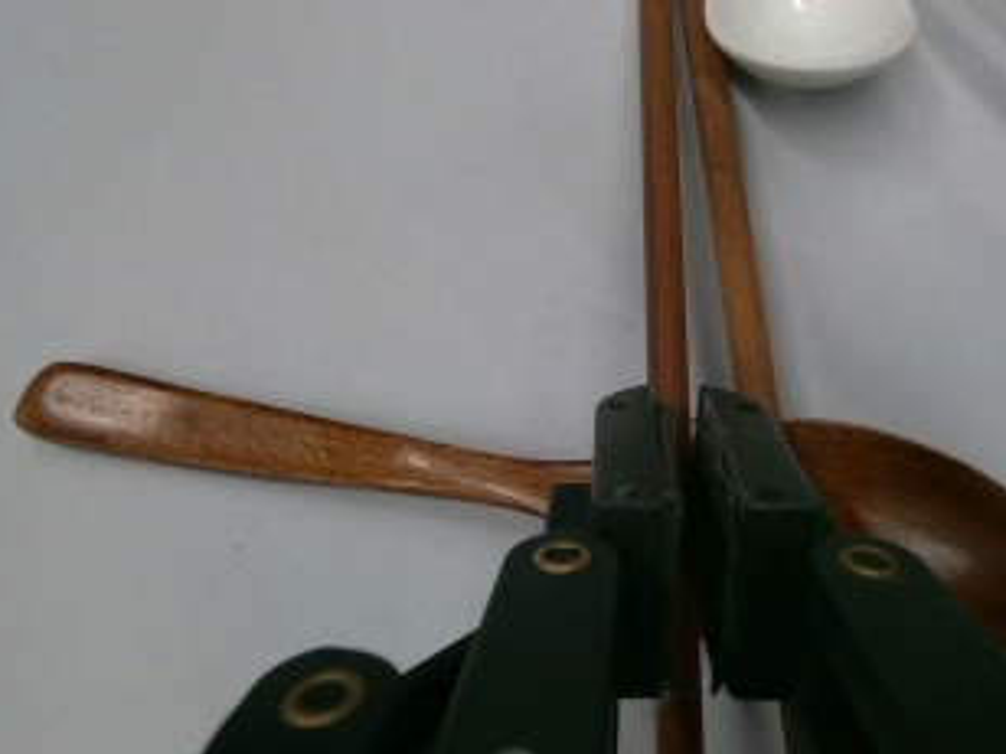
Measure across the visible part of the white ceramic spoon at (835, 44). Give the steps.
Physical span ~ 3.7 cm
Opposite edges: (716, 44), (909, 44)
Span in pixels = 909 - 716 = 193 px
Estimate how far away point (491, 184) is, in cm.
15.4
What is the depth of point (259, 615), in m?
0.124
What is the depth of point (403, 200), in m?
0.154
